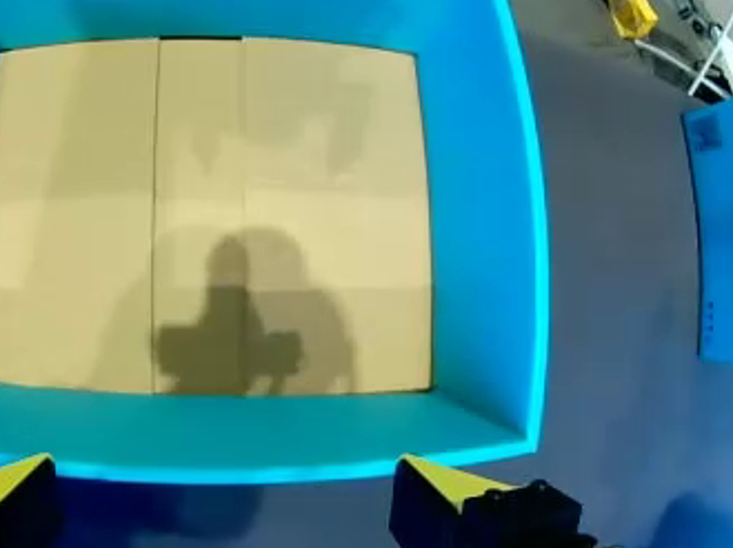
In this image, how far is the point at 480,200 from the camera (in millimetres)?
299

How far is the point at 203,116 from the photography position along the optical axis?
1.053ft

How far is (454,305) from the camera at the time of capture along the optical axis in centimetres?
33.7

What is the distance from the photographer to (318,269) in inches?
13.52

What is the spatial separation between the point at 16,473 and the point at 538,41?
0.526 meters

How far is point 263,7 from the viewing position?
0.293 metres

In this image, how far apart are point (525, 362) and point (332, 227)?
17.2 cm

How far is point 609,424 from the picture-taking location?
0.439 meters

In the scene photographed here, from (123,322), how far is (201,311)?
5.8 centimetres

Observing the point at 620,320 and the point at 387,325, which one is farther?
the point at 620,320

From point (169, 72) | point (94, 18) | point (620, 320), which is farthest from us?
point (620, 320)

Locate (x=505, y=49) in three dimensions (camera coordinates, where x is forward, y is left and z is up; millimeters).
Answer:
(248, -90, 128)

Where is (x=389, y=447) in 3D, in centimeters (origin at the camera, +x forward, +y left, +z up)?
(23.6, -1.6, -8.9)

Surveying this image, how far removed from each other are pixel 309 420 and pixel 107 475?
0.131 meters

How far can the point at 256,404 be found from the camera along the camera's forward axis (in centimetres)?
30.7

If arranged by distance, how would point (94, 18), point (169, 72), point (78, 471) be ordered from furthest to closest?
point (169, 72), point (94, 18), point (78, 471)

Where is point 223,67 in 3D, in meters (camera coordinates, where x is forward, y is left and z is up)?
(0.326, 0.102, 0.161)

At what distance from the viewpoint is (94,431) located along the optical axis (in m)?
0.216

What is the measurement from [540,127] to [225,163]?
0.296 m

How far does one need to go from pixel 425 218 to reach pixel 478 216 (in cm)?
7.4

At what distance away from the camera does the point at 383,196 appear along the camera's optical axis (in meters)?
0.360

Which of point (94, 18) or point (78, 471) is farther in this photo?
point (94, 18)

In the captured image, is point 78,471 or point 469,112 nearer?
point 78,471
